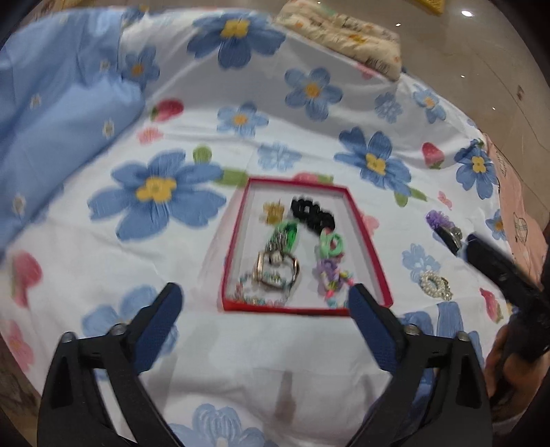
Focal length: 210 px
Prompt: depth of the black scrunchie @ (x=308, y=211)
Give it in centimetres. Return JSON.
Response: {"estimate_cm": 38.5}

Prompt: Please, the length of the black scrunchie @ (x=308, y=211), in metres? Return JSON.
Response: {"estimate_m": 0.090}

